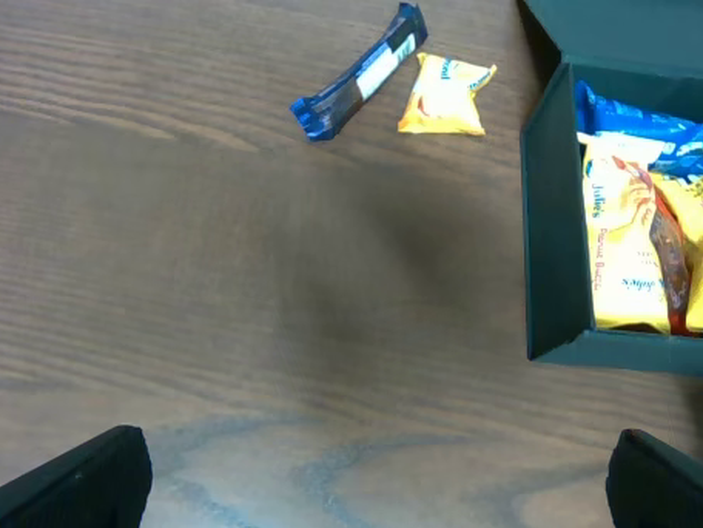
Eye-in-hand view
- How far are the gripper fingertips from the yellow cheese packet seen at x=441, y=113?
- 314 millimeters
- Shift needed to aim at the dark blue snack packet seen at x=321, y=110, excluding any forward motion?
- Left 38 millimeters, up 23 millimeters
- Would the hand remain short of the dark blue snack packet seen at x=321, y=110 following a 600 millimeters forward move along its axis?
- Nope
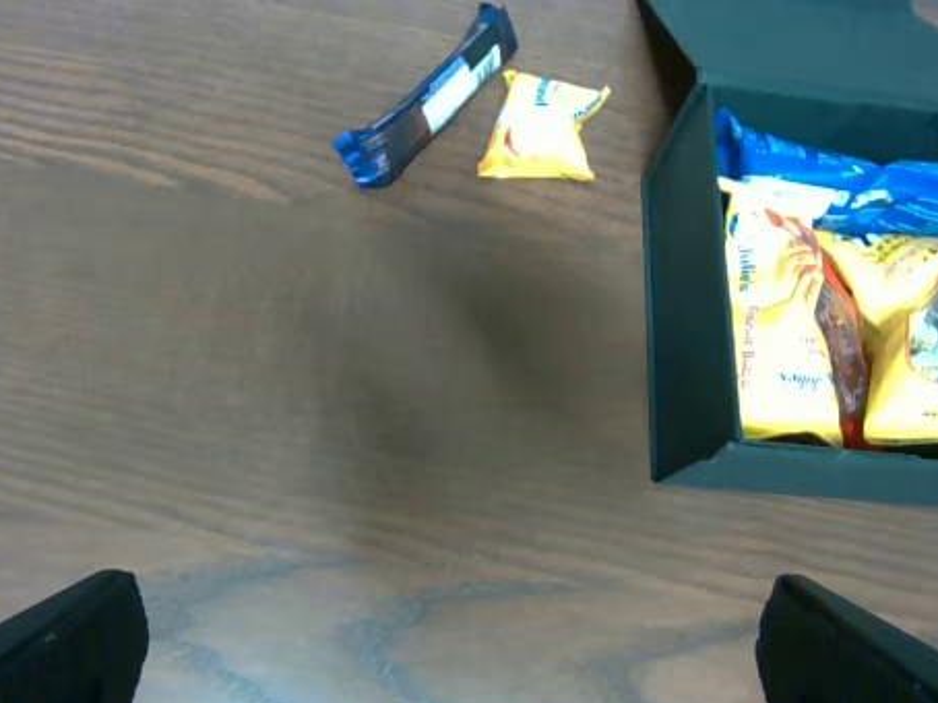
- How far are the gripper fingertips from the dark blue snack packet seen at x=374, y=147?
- 302 millimeters
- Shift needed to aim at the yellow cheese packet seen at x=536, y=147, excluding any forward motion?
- Right 48 millimeters, up 22 millimeters
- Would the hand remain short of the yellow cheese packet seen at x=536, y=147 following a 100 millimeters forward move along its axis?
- Yep
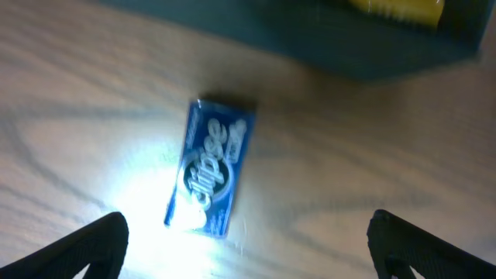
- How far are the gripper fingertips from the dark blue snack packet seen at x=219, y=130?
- 63 millimeters
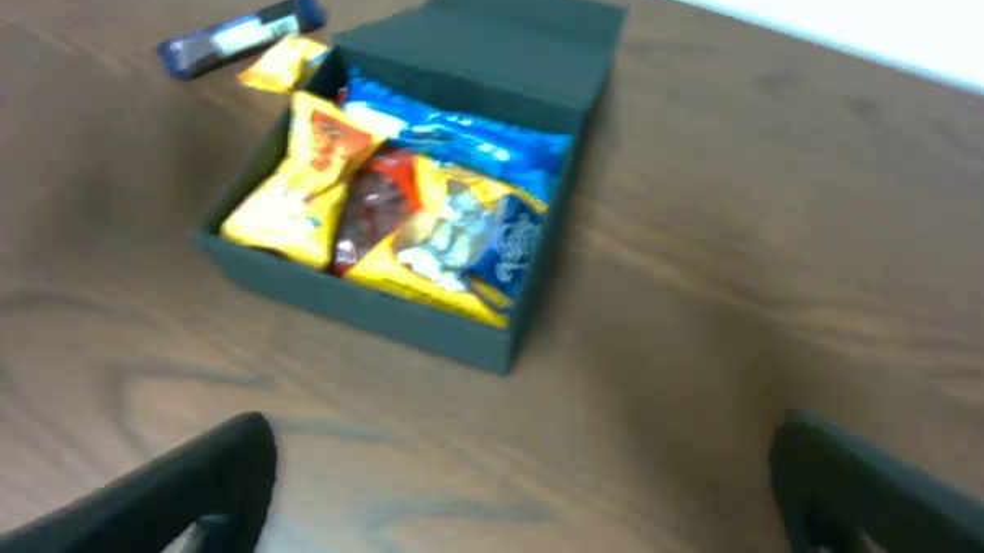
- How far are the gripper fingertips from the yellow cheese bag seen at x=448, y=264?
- 244 millimeters
